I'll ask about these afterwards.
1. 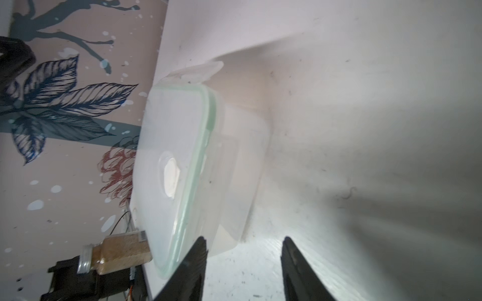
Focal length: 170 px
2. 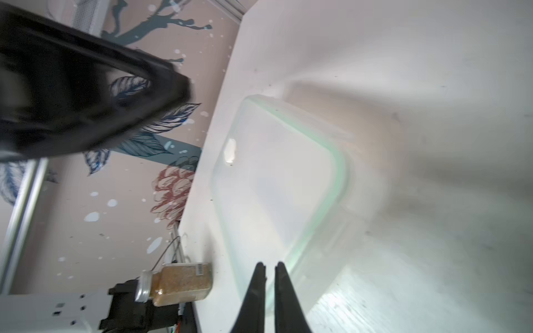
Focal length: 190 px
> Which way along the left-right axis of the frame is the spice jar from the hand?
left
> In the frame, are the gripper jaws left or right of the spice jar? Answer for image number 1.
right
